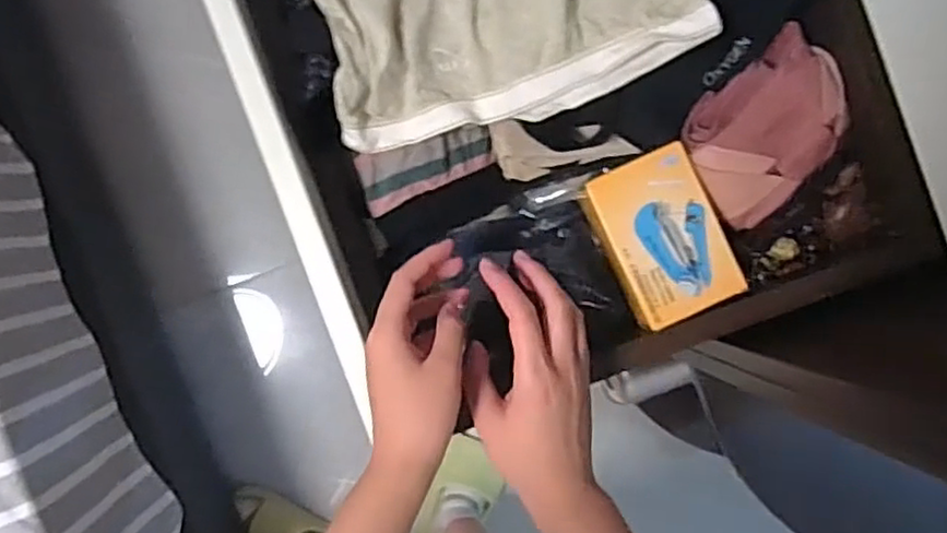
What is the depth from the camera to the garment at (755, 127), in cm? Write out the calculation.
Edge pixels: (704, 187), (839, 69)
Physical size across the line of sight ~ 12.7 cm
Apparent size = sqrt((839 - 704)**2 + (187 - 69)**2) = 179 px
Focal length ~ 740 px
Depth = focal length * physical size / apparent size = 740 * 12.7 / 179 = 52.5 cm
